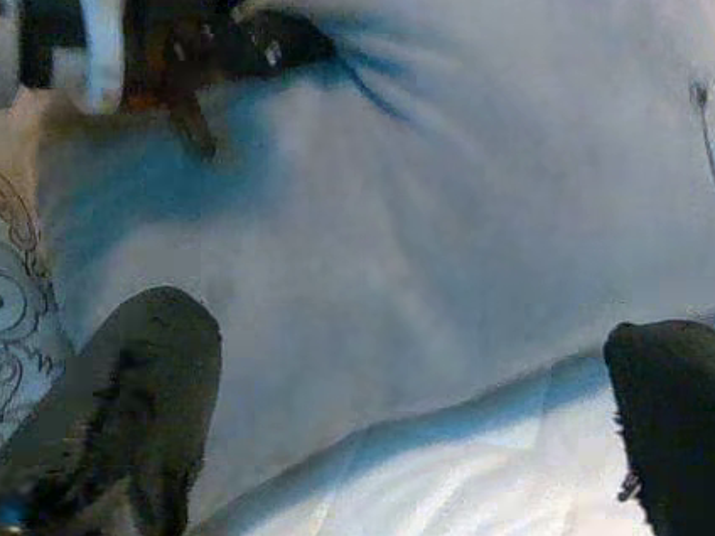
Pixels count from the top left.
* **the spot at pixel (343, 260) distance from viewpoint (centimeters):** 29.6
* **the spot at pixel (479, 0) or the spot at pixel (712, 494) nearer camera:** spot at pixel (712, 494)
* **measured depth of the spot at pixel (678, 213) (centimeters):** 33.1
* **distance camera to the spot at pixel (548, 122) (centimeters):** 31.2
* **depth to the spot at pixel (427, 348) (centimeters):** 31.3
